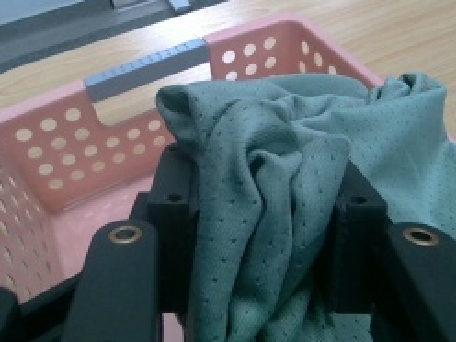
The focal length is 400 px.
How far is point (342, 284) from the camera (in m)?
0.078
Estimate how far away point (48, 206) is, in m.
0.269
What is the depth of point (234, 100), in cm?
9.4
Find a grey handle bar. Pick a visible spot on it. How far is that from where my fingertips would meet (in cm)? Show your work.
Where the fingertips would meet: at (249, 173), depth ≈ 11.4 cm
Grey handle bar: at (148, 79), depth ≈ 24.7 cm
Ahead = object depth - fingertip depth = 24.7 - 11.4 = 13.3 cm
Right of the fingertips ≈ -5.1 cm
Down from the fingertips ≈ -4.9 cm
Total distance = √(ahead² + right² + down²) = √(13.3² + (-5.1)² + (-4.9)²) = 15.1 cm
